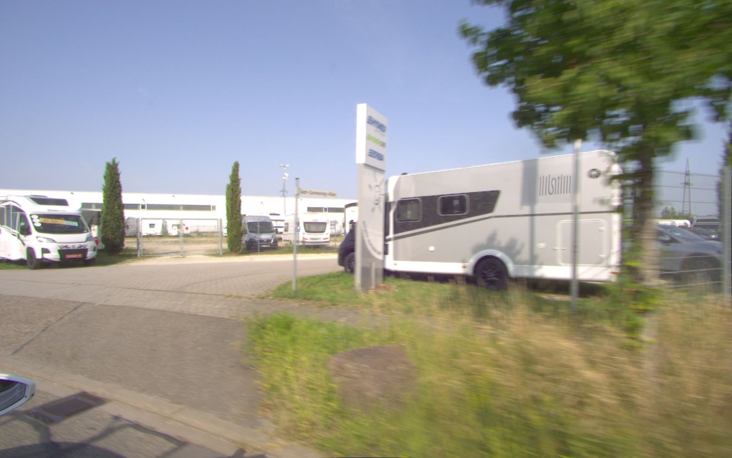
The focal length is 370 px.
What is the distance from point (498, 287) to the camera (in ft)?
26.9

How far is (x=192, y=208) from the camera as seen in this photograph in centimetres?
7810

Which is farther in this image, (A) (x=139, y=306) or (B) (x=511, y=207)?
(B) (x=511, y=207)

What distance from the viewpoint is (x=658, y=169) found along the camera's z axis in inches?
102

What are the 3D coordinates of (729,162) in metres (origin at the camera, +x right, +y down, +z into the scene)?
(9.04, -1.76, 9.33)

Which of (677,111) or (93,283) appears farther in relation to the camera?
(93,283)

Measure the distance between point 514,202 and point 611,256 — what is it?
2.04m

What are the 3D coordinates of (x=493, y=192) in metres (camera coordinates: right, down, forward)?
(2.81, -0.91, 8.29)

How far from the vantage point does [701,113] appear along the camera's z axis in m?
2.45

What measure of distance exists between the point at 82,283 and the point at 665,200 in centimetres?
1234

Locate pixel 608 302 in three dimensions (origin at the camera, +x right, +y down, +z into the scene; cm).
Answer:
(450, 119, 697)

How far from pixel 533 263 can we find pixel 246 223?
18754 millimetres

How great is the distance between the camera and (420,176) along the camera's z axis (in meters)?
9.40

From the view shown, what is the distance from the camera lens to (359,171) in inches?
316

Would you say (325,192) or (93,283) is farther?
(93,283)

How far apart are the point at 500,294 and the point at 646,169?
5564 mm

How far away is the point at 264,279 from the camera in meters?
10.6

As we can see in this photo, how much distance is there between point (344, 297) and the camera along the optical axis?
7444 millimetres

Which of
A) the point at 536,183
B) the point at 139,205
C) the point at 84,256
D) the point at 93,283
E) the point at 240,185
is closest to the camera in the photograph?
the point at 536,183

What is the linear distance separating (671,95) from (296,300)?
6.49 m

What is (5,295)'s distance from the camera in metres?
8.51

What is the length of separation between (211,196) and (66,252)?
68982mm

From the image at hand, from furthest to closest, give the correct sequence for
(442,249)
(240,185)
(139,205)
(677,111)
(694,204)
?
(139,205), (240,185), (442,249), (694,204), (677,111)
